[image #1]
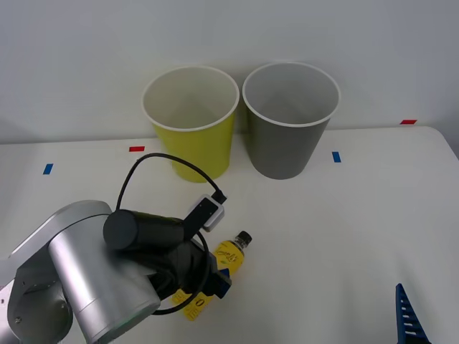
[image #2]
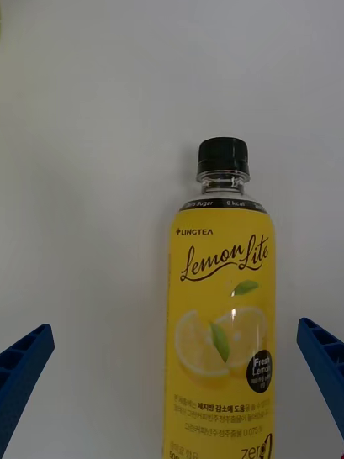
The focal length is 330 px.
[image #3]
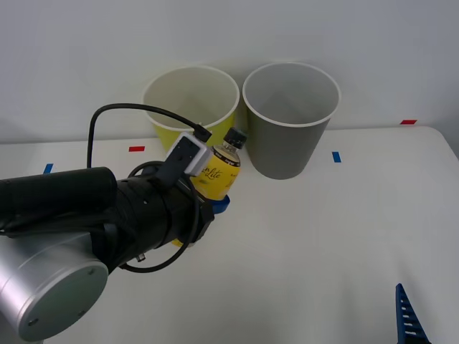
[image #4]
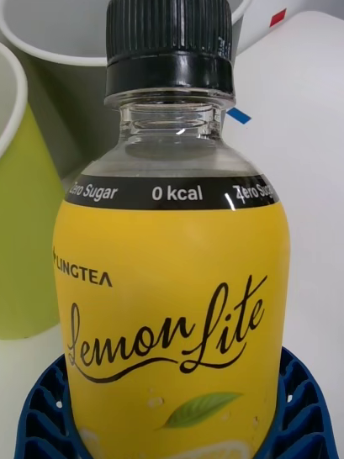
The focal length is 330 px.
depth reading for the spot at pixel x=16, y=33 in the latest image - 10.1in.
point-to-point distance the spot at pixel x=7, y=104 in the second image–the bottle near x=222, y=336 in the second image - 8.8in.
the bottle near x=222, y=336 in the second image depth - 6.5in.
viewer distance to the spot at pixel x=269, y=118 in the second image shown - 9.4in.
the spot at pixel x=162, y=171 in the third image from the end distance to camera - 9.4in.
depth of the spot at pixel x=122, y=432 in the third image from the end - 8.4in.
